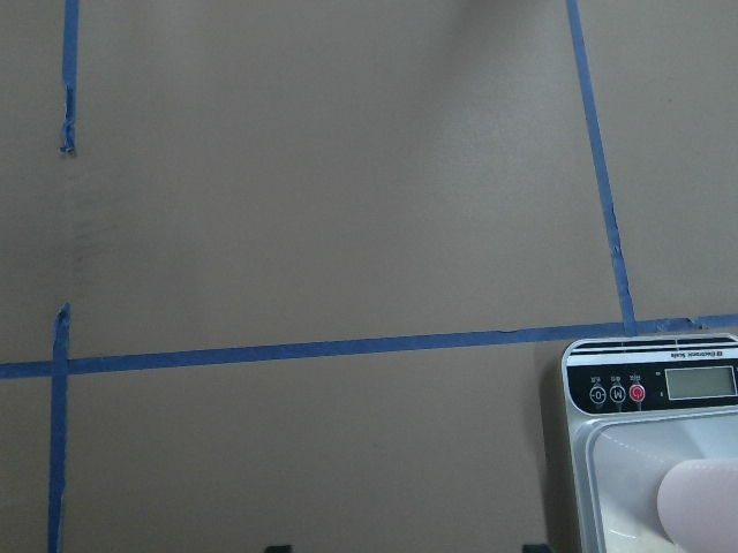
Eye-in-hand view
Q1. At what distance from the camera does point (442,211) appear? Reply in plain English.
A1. Its depth is about 15.9 inches.

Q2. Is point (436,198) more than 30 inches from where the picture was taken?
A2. No

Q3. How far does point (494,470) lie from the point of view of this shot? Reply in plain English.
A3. Roughly 14.6 inches from the viewpoint.

